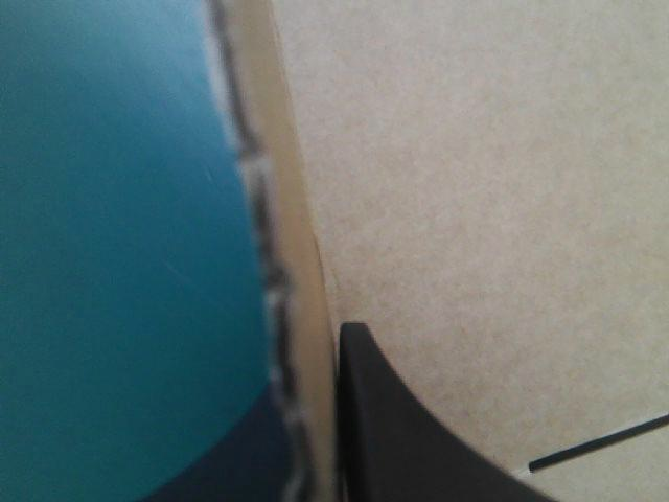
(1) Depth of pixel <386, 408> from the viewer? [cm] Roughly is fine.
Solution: I'd say 8 centimetres.
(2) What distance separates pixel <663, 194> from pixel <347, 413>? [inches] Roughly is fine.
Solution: Approximately 6 inches.
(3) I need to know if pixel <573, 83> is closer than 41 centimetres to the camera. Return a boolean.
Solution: True
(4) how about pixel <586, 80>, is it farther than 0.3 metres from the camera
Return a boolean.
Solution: False
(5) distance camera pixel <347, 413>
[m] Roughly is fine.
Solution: It's 0.09 metres away.
